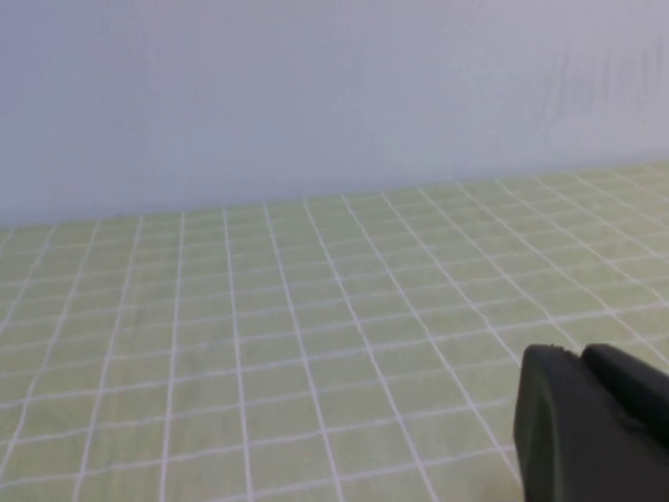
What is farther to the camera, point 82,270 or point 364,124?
point 364,124

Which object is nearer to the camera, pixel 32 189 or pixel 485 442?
pixel 485 442

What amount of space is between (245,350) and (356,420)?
4.66 inches

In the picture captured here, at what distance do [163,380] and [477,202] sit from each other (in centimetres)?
42.7

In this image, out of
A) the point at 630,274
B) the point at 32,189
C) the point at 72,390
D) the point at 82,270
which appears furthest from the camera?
the point at 32,189

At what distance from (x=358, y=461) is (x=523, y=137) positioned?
1.776 feet

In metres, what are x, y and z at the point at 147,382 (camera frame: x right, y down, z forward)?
(-0.129, 0.086, 0.447)

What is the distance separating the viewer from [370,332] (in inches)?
19.25

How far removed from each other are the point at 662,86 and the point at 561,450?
82.3 cm

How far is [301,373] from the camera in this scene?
0.445 metres

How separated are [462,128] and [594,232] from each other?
0.214 m

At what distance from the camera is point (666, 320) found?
47.7 centimetres

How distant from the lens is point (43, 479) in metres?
0.367

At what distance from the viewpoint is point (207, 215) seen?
0.745m

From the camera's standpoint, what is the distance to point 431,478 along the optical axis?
0.348m

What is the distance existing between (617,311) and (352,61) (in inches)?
15.45

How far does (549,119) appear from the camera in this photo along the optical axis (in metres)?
0.774

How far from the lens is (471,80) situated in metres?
0.739

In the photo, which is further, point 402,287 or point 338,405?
point 402,287

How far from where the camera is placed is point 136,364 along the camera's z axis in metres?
0.469

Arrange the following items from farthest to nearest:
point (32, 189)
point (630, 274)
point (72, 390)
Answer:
point (32, 189) > point (630, 274) > point (72, 390)

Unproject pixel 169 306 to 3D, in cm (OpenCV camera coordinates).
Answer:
(-13.9, 4.1, 54.6)

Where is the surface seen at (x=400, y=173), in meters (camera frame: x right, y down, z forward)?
(0.087, -0.107, 0.778)
